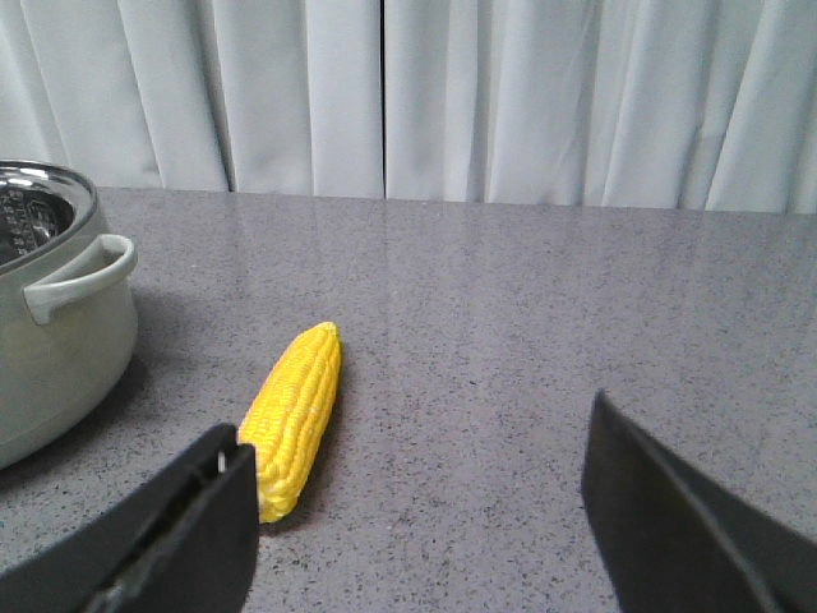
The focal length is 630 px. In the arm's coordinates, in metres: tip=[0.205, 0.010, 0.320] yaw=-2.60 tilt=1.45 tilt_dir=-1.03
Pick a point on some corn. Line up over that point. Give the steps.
Corn: at (285, 422)
Where the gripper would land: below the picture
Offset right in the picture: about -0.078 m
Offset up in the picture: about 0.198 m
Picture right, in the arm's axes = (cos(yaw), sin(yaw)) = (cos(-2.60), sin(-2.60)) = (-0.857, -0.516)
Picture up, in the arm's axes = (-sin(yaw), cos(yaw)) = (0.516, -0.857)
Move = offset right * picture right + offset up * picture up = -0.078 * (-0.857, -0.516) + 0.198 * (0.516, -0.857) = (0.169, -0.129) m
Goal = tip + move = (0.205, 0.010) + (0.169, -0.129) = (0.374, -0.119) m
Distance to move = sqrt(0.169^2 + (-0.129)^2) = 0.213 m
Lined up before the move (within 0.02 m)? 0.213 >= 0.02, so no
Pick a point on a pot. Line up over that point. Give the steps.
Pot: at (67, 303)
Where the gripper would land: below the picture
Offset right in the picture: about -0.193 m
Offset up in the picture: about 0.219 m
Picture right, in the arm's axes = (cos(yaw), sin(yaw)) = (cos(-2.60), sin(-2.60)) = (-0.857, -0.516)
Picture up, in the arm's axes = (-sin(yaw), cos(yaw)) = (0.516, -0.857)
Move = offset right * picture right + offset up * picture up = -0.193 * (-0.857, -0.516) + 0.219 * (0.516, -0.857) = (0.278, -0.088) m
Goal = tip + move = (0.205, 0.010) + (0.278, -0.088) = (0.483, -0.078) m
Distance to move = sqrt(0.278^2 + (-0.088)^2) = 0.292 m
Lined up before the move (within 0.02 m)? 0.292 >= 0.02, so no
